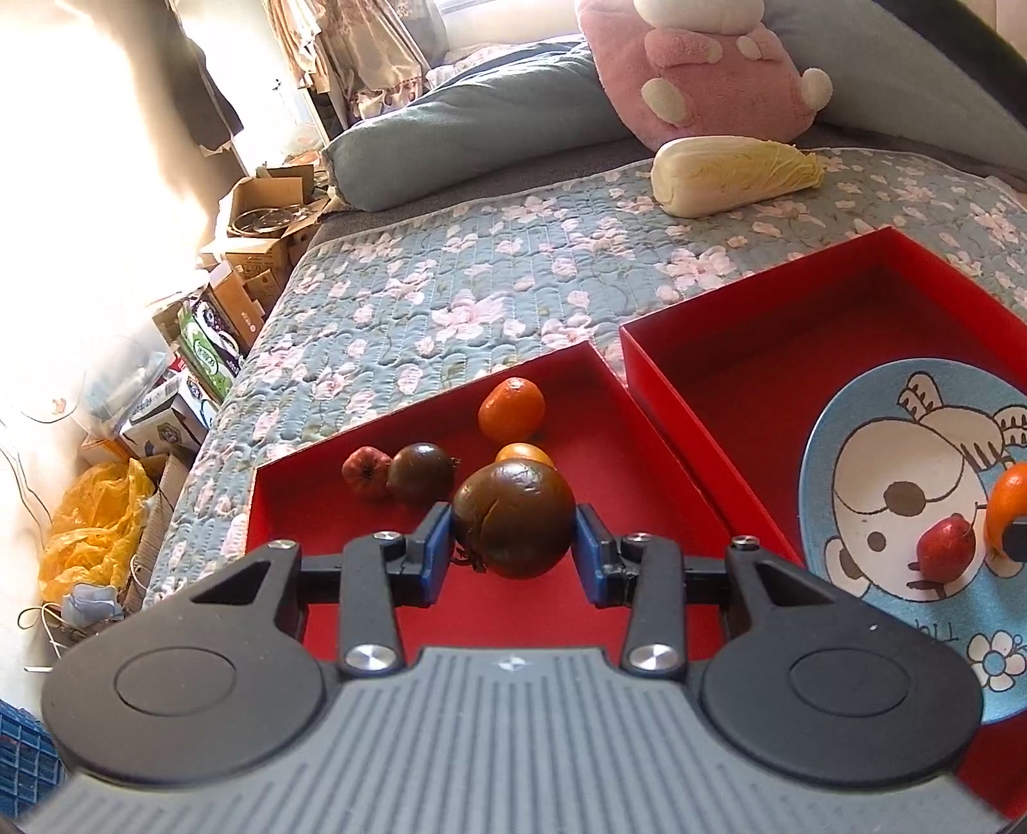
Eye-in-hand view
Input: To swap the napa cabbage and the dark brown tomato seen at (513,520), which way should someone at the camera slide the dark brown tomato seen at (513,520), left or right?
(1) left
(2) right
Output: 2
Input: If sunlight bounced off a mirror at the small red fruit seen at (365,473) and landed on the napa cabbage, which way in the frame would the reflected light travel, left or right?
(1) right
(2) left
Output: 1
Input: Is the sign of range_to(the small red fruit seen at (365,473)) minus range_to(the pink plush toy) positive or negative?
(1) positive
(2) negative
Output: 2
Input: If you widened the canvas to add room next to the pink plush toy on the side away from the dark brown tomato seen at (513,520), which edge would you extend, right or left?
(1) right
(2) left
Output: 1
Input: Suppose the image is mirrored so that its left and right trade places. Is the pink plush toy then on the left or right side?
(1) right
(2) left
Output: 2
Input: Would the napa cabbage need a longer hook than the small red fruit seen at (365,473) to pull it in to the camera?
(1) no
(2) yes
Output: 2
